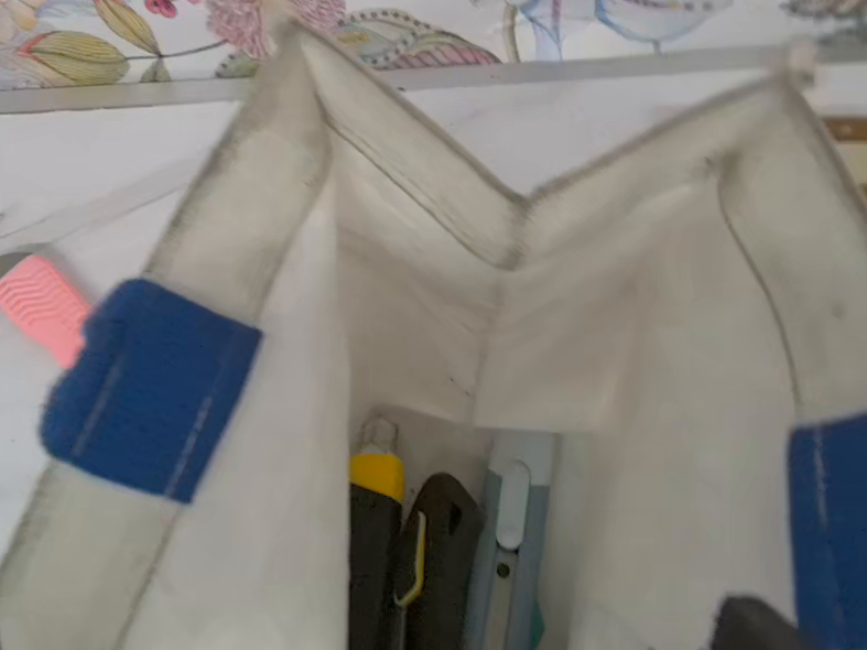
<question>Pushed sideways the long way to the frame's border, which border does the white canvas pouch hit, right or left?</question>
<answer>right</answer>
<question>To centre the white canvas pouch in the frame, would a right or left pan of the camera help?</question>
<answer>left</answer>
